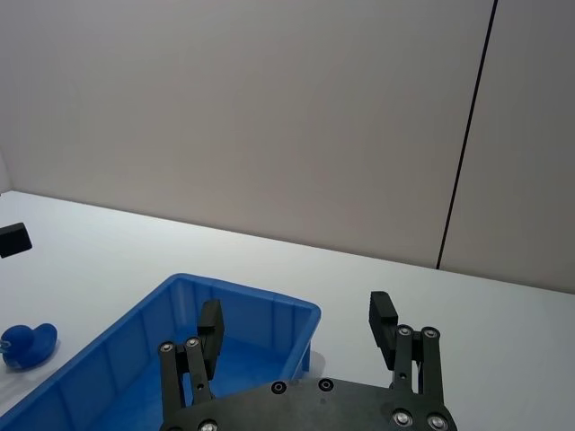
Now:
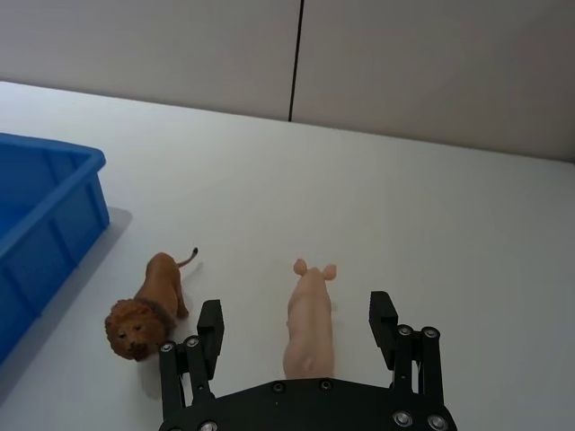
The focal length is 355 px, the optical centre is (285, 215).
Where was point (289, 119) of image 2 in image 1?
[437, 267]
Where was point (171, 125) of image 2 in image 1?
[334, 269]
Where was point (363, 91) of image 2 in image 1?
[516, 247]
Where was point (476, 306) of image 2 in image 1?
out of view
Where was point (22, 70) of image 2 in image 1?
[214, 218]
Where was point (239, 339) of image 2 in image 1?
out of view
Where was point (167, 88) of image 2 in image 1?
[327, 236]
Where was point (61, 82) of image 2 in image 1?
[241, 227]
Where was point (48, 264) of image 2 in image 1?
hidden
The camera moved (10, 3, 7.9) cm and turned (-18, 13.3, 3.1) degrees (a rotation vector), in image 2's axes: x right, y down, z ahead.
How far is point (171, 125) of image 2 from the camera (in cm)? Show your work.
Match in image 1: (334, 269)
Lens distortion: small
Without the rotation = (334, 269) rotated by (18, -13.3, -3.1) degrees = (250, 156)
Parallax in x = 250 − 171 = 79 px
Pixels from centre = 250 − 285 = -35 px
Depth = (focal length × move right − pixels from centre × move ahead) ÷ parallax = (355 × 10 − (-35) × 7.9) ÷ 79 = (3550 − (-276.5)) ÷ 79 = 3826.5 ÷ 79 = 48.4 cm
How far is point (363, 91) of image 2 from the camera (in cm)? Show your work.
Match in image 1: (516, 247)
Lens distortion: small
Without the rotation = (516, 247) rotated by (18, -13.3, -3.1) degrees = (415, 127)
Parallax in x = 415 − 363 = 52 px
Pixels from centre = 415 − 285 = 130 px
Depth = (focal length × move right − pixels from centre × move ahead) ÷ parallax = (355 × 10 − 130 × 7.9) ÷ 52 = (3550 − 1027) ÷ 52 = 2523 ÷ 52 = 48.5 cm
